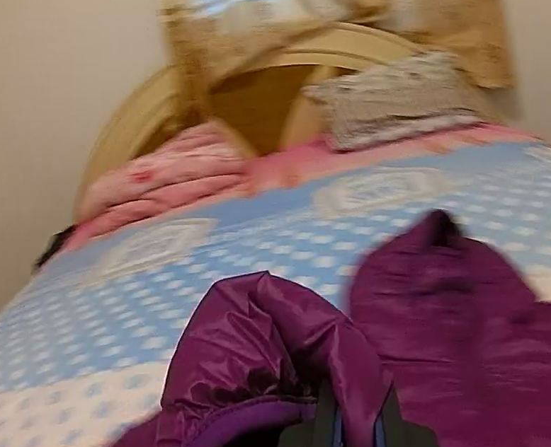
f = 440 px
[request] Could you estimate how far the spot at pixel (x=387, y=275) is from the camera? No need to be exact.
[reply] 2 ft
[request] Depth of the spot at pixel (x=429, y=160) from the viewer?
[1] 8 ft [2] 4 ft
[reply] 2
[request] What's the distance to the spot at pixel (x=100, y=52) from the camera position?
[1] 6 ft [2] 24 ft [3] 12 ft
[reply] 1
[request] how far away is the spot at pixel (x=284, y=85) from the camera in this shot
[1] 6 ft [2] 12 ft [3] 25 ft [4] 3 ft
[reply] 1
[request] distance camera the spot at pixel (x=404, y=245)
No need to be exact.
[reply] 2 ft
